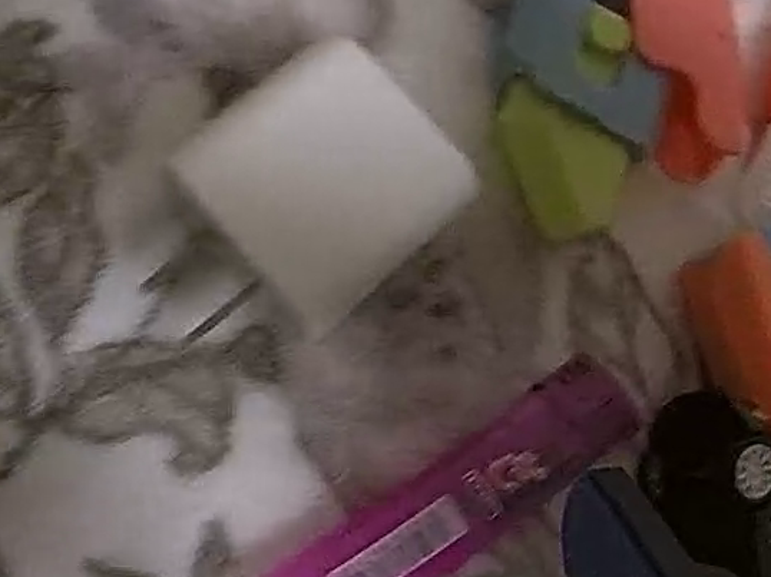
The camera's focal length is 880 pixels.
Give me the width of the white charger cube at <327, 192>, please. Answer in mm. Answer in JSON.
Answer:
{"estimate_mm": 42}
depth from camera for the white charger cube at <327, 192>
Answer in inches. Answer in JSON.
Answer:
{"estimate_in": 6.0}
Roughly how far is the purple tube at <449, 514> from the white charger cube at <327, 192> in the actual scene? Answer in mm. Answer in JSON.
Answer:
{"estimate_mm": 63}
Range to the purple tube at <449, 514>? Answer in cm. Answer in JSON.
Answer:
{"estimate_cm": 15.3}
